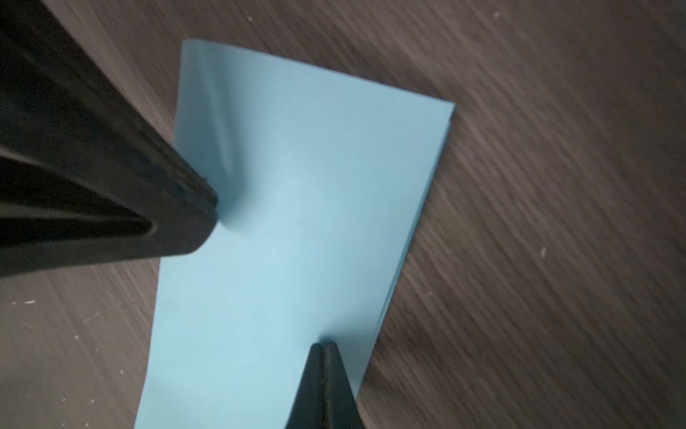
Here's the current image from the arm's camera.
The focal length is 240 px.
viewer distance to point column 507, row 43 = 73 millimeters.
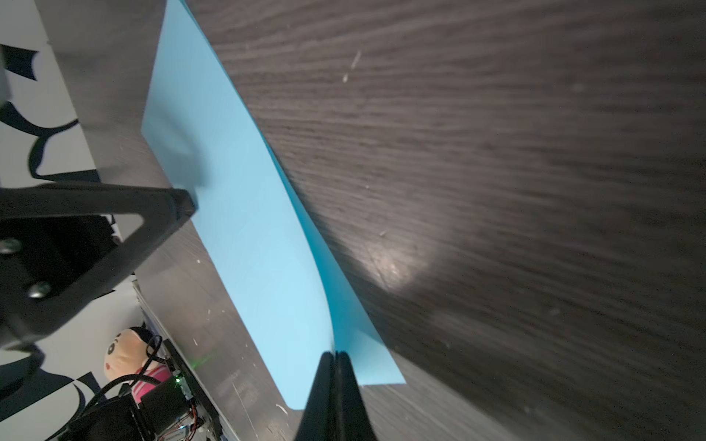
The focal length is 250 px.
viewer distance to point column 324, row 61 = 76 millimeters.
